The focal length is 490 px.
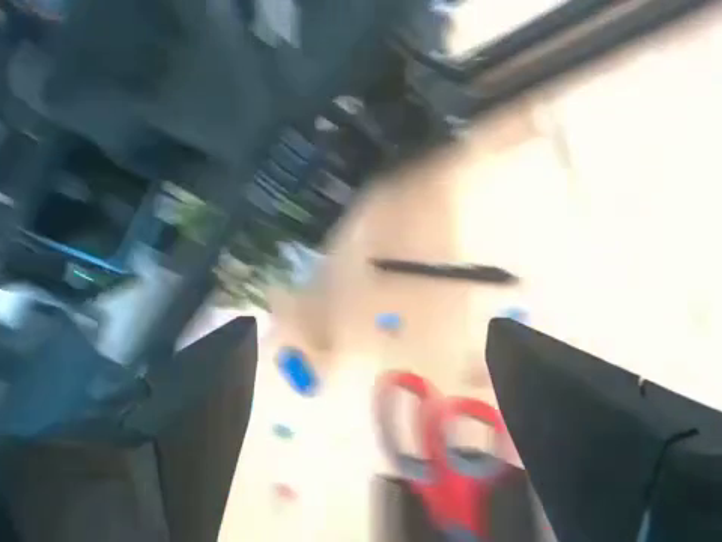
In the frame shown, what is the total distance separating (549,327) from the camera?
0.38 metres

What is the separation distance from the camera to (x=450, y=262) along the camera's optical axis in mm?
453

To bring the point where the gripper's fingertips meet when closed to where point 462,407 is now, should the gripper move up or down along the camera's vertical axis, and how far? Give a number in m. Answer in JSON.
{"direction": "down", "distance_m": 0.051}

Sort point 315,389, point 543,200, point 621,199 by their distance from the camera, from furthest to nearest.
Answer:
1. point 315,389
2. point 543,200
3. point 621,199

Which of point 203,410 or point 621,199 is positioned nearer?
point 203,410

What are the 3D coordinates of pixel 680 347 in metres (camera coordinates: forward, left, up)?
(0.333, -0.207, -0.049)

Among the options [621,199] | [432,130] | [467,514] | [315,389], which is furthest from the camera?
[432,130]

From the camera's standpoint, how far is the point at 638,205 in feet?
1.27

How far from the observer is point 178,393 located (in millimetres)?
70

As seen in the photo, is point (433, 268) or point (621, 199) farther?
point (433, 268)

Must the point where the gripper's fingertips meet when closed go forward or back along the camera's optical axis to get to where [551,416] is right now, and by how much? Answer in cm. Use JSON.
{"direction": "back", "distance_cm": 2.6}

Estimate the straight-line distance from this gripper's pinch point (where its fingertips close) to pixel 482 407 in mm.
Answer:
156

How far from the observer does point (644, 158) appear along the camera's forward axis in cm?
40.0

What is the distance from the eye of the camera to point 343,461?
16.63 inches

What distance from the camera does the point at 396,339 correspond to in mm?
449

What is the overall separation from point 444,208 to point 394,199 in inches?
2.46

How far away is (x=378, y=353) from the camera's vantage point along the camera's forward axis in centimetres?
45.3

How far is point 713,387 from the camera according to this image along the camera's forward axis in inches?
12.39

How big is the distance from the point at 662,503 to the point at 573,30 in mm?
513

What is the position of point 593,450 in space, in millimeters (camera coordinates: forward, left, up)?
(73, -33, -26)

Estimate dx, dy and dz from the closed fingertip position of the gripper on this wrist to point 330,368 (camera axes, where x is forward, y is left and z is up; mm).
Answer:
(364, 33, -75)

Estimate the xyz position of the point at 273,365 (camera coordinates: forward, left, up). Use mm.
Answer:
(514, 94, -99)

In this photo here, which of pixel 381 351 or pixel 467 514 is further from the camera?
pixel 381 351

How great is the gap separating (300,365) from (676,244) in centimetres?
33.2

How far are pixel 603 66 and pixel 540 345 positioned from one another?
457 millimetres

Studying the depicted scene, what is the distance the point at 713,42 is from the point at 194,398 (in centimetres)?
50.1
